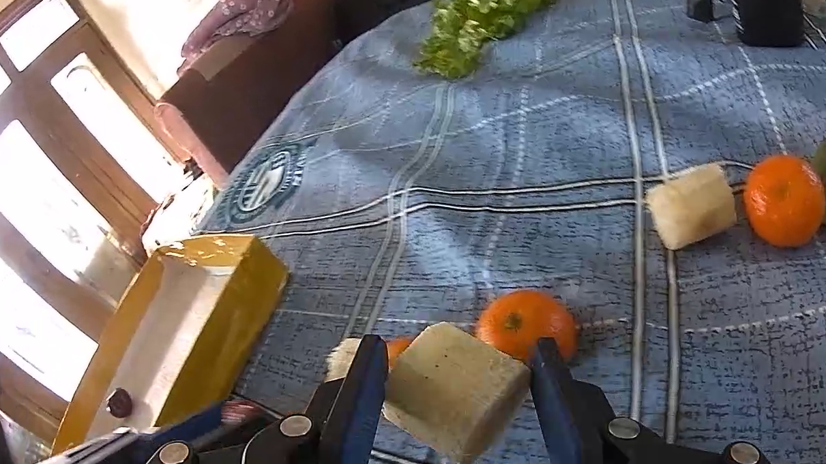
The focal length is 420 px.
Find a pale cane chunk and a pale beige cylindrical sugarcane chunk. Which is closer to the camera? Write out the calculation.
Pale cane chunk: at (694, 206), depth ≈ 14.9 cm
Pale beige cylindrical sugarcane chunk: at (458, 392), depth ≈ 10.6 cm
Compare the depths: 10.6 < 14.9
Closer: pale beige cylindrical sugarcane chunk
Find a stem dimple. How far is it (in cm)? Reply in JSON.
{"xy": [513, 321], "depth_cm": 15.2}
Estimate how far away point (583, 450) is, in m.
0.07
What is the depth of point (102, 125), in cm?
226.1
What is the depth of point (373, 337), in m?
0.12
